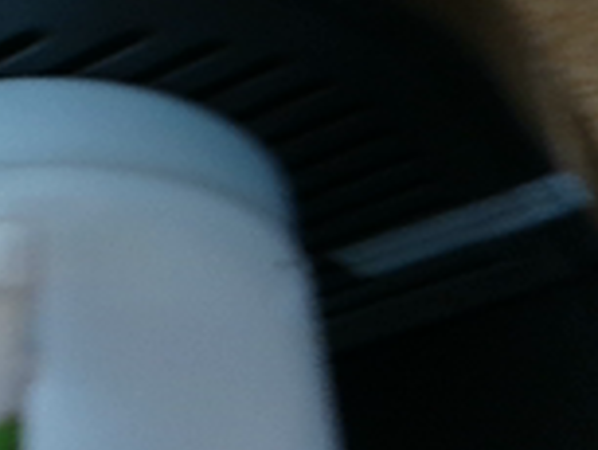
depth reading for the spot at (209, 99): 13.4 cm
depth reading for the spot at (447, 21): 12.9 cm
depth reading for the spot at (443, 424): 18.0 cm
